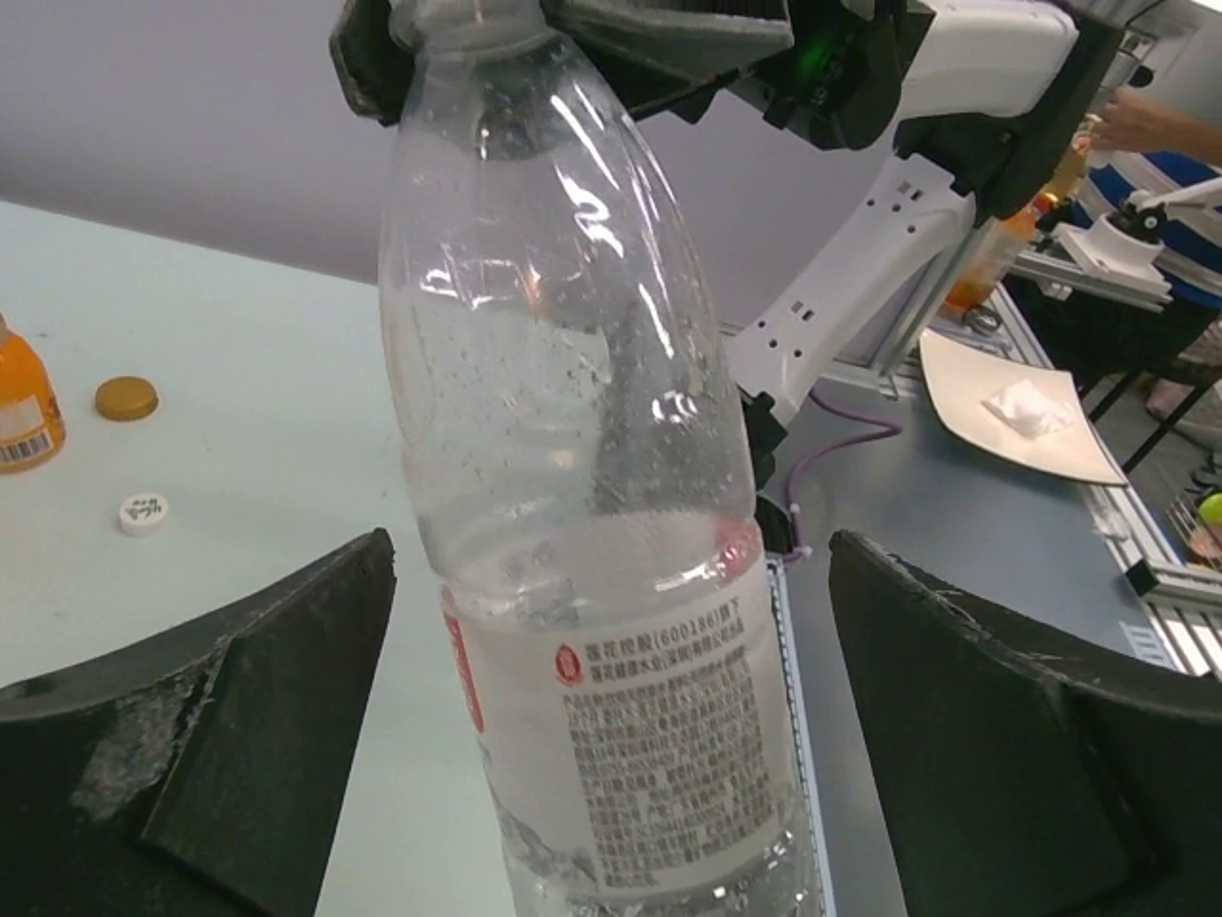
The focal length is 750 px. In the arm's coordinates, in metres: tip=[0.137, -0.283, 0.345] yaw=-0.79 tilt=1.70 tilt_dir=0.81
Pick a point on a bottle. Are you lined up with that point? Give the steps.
Bottle: at (579, 467)
Going straight down, the gripper lands at: (608, 552)
Error right in the picture ~ -0.011 m
Error up in the picture ~ -0.010 m, after correcting for the viewing angle (in raw pixels, the point is above the landing spot)
Picture right, in the arm's axes = (cos(yaw), sin(yaw)) = (cos(-0.79), sin(-0.79)) = (0.704, -0.710)
Picture up, in the arm's axes = (-sin(yaw), cos(yaw)) = (0.710, 0.704)
Move = error right * picture right + error up * picture up = -0.011 * (0.704, -0.710) + (-0.010) * (0.710, 0.704) = (-0.015, 0.001) m
Goal = tip + move = (0.137, -0.283) + (-0.015, 0.001) = (0.122, -0.282) m
Length of the move = sqrt((-0.015)**2 + 0.001**2) = 0.015 m
Lined up (within 0.02 m)? 0.015 < 0.02, so yes
